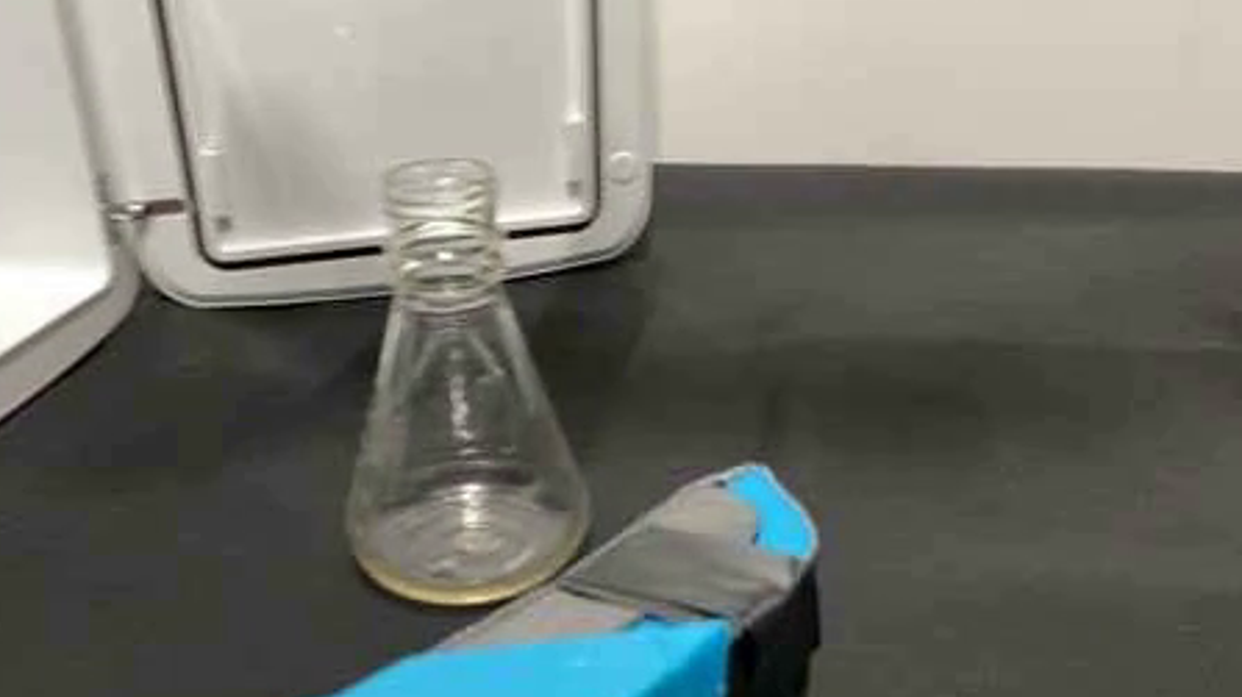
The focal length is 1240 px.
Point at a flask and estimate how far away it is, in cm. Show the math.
Position in the image: (470, 504)
Edges: (468, 159), (468, 603)
Apparent size = 603 - 159 = 444 px
True size ≈ 13.9 cm
Distance from the camera = focal length * true size / apparent size = 1240 * 13.9 / 444 = 38.8 cm
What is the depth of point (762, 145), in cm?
81.0
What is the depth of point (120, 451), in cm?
50.6
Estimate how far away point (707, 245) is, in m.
0.70
